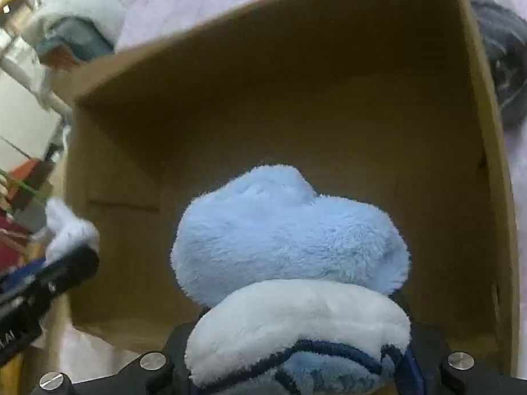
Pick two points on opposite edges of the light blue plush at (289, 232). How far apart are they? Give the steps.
Real span ≈ 6.3 cm
Endpoints: (175, 240), (394, 225)
Apparent span = √((394 - 175)² + (240 - 225)²) = 220 px
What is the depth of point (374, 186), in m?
0.229
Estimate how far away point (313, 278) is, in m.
0.086
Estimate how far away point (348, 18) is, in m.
0.170
